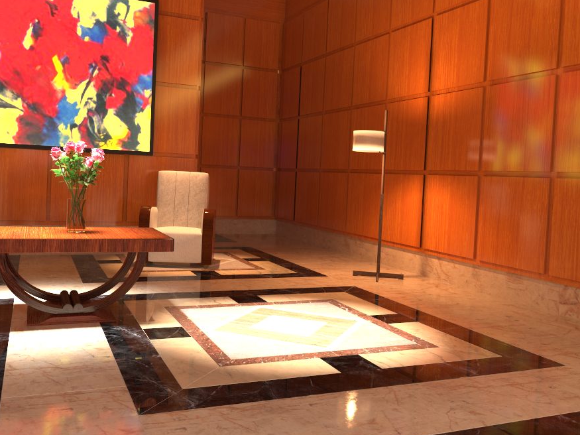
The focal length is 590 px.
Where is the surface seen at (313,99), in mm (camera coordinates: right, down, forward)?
(335, -1709, 8431)

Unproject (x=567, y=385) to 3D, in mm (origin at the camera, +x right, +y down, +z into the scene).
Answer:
(1363, 823, 2927)

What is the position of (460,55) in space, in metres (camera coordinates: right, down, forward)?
(1.61, -1.54, 5.53)

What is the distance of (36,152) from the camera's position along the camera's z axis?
617 centimetres

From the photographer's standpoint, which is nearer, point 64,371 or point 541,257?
point 64,371

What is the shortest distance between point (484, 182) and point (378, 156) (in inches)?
70.0

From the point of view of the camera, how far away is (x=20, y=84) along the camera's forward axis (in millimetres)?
5992

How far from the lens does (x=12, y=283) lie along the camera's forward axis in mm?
3499

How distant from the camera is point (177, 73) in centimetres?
669

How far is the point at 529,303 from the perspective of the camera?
15.8 ft

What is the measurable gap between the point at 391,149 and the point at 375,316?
285cm

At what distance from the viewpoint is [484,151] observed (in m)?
5.23

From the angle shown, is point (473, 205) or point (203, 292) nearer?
point (203, 292)

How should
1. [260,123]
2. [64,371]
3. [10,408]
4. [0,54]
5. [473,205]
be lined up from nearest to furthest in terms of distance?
1. [10,408]
2. [64,371]
3. [473,205]
4. [0,54]
5. [260,123]

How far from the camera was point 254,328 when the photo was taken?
12.2ft

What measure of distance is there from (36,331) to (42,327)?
0.07m

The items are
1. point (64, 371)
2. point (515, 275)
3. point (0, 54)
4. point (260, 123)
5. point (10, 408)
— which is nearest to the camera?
point (10, 408)

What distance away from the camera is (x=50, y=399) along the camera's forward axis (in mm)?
2435

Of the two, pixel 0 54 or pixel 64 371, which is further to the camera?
pixel 0 54

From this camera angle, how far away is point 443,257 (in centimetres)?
583

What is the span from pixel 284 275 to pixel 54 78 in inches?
125

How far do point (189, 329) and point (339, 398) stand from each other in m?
1.32

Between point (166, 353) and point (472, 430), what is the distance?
5.19 feet
